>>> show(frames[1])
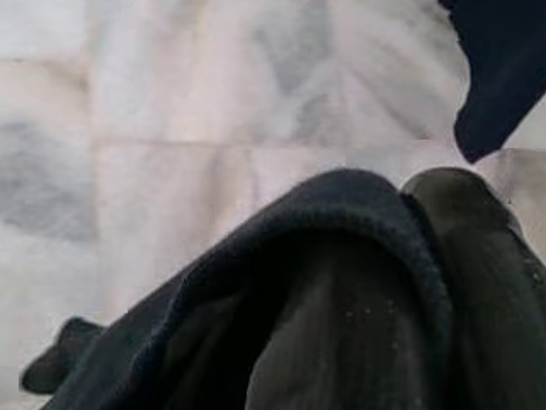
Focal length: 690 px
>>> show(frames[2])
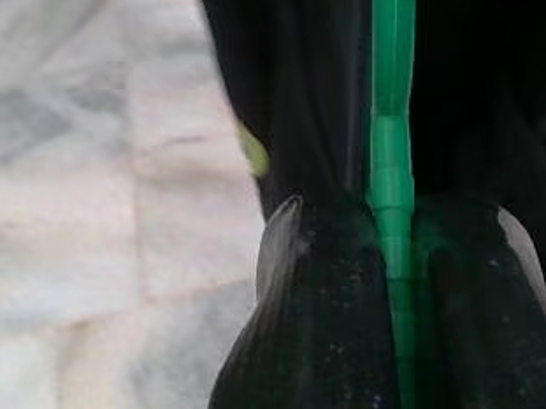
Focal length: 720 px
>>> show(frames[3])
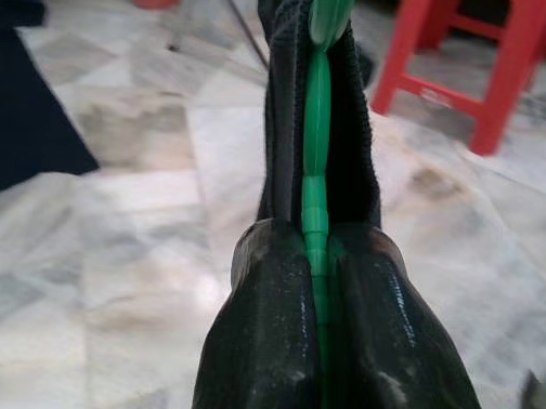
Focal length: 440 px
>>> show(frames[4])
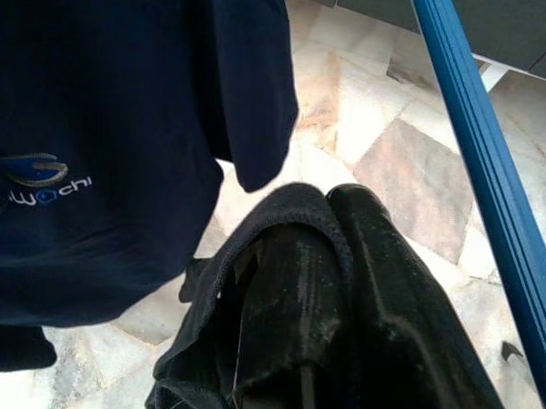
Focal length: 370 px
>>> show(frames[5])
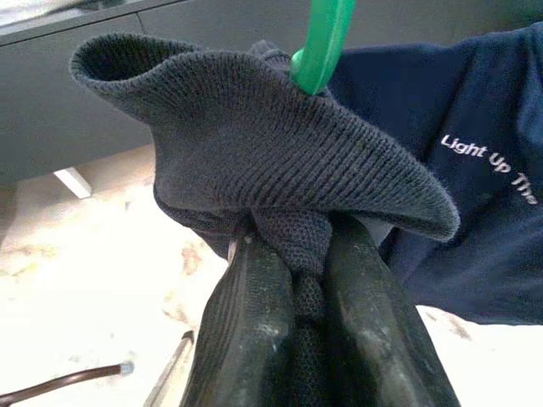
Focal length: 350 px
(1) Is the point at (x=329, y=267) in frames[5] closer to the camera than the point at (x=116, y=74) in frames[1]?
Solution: Yep.
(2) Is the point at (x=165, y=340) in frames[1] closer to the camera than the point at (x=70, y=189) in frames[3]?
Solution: Yep.
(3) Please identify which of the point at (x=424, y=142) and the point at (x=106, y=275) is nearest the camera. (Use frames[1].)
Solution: The point at (x=106, y=275).
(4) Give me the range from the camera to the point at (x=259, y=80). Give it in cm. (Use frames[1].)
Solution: 97.9cm.
